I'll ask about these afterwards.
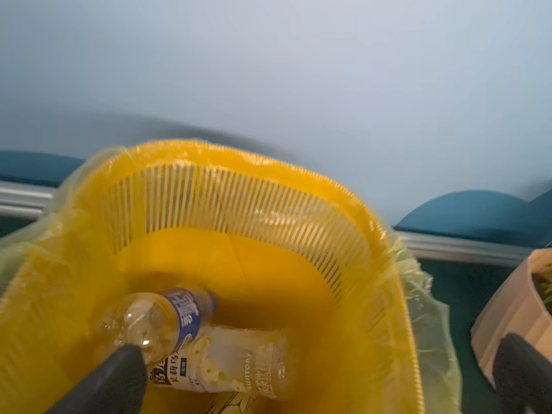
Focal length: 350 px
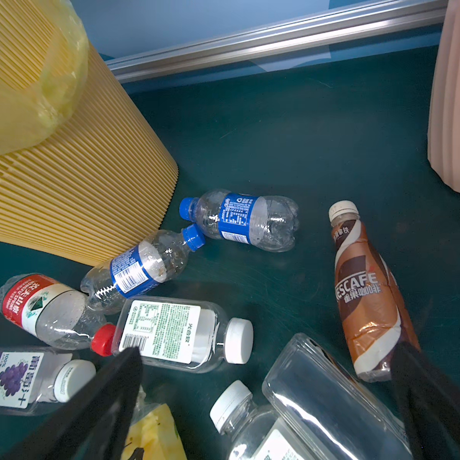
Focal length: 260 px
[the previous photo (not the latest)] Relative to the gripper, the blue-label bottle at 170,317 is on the left.
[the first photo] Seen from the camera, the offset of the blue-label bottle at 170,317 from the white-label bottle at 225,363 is 4.0 centimetres to the left, 5.2 centimetres up and 2.9 centimetres back.
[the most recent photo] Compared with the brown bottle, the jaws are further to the left in the image.
